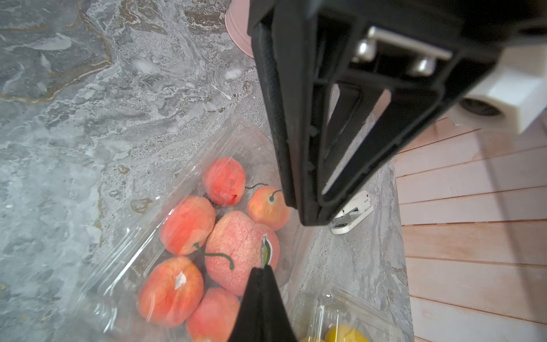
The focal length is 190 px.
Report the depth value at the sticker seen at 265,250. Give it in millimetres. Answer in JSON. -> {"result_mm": 175}
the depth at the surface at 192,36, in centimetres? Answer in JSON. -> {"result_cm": 25.9}
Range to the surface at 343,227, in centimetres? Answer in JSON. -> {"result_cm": 28.2}
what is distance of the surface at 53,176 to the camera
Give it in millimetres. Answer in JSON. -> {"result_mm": 150}
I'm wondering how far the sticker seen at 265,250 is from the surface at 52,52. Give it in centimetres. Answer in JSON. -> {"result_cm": 25.3}
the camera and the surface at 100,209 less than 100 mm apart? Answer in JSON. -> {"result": false}
